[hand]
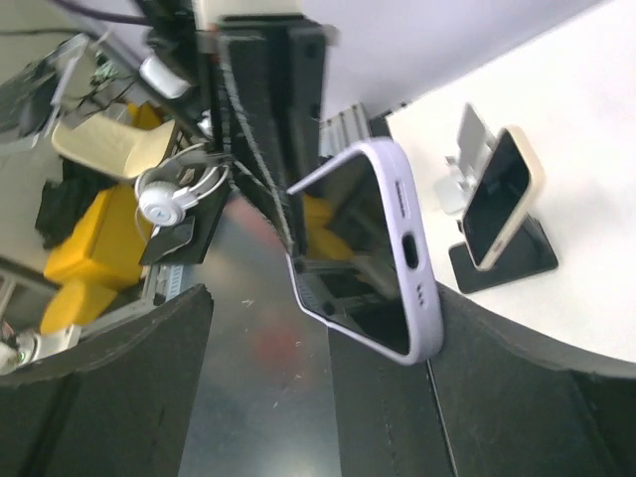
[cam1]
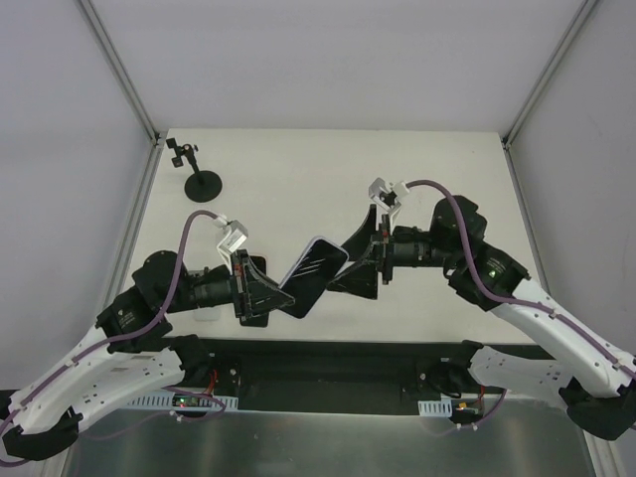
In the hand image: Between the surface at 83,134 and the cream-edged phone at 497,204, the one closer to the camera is the cream-edged phone at 497,204.
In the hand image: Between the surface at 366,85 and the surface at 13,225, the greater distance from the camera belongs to the surface at 13,225.
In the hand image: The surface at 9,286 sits 2.16 metres from the camera.
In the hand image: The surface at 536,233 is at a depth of 0.43 metres.
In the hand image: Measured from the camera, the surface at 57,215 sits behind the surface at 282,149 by 1.96 metres.
